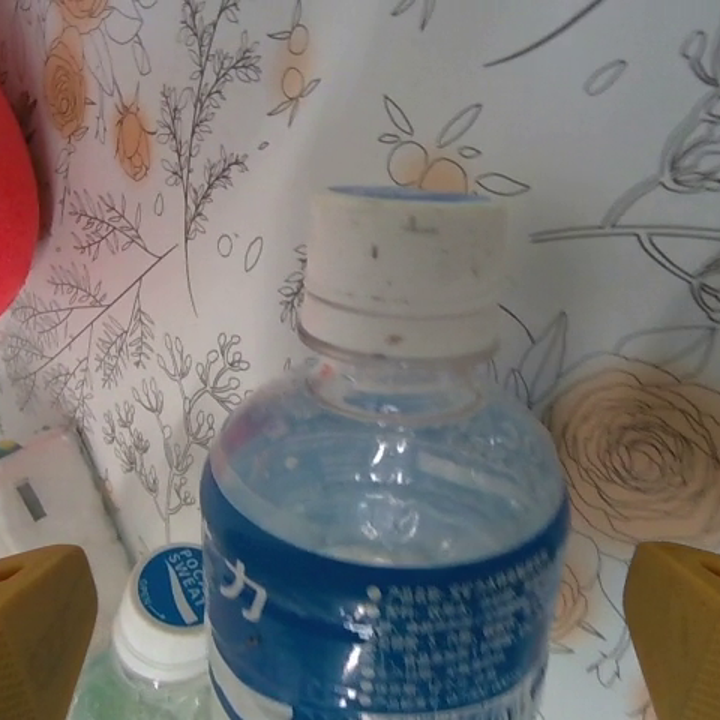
> Which side of the blue-labelled bottle @ (387,525), left or right from the camera's view, can a gripper come in from sideways with no risk of bumping the blue-capped bottle @ (168,600)?
[a] right [b] left
a
> If I push the blue-capped bottle @ (168,600) from its right side, will it move toward the centre or away from the centre of the photo?
[a] away from the centre [b] toward the centre
a
> To bring the camera into contact with one of the blue-labelled bottle @ (387,525) or the blue-capped bottle @ (168,600), which needs less travel?
[a] the blue-labelled bottle [b] the blue-capped bottle
a
> Rebuilding this photo as paper cutout layers, should the blue-labelled bottle @ (387,525) be placed in front of the blue-capped bottle @ (168,600)?
[a] no [b] yes
b
